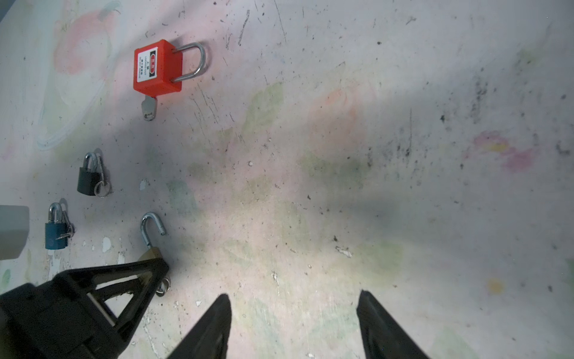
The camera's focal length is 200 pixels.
Based on this photo, what's the distance between the red padlock at pixel (155, 68) and the blue padlock at pixel (56, 236) in centimetres? Roughly is fine.
Answer: ~28 cm
Based on this photo, what's the distance between the spot at pixel (368, 302) and the black padlock at pixel (88, 180) in centimetres? Roughly is fine.
Answer: ~34 cm
Based on this photo, what's the distance between the spot at pixel (421, 163) and the spot at pixel (181, 135) in centimetres? Roughly is fine.
Answer: ~21 cm
Based on this photo, what's the distance between the spot at pixel (439, 341) and the spot at pixel (515, 239) in centimetres? Roughly is fine.
Answer: ~7 cm
Based on this photo, what's the distance between the spot at pixel (514, 316) and the spot at pixel (185, 226) in centimetres? Roughly is fine.
Answer: ~25 cm
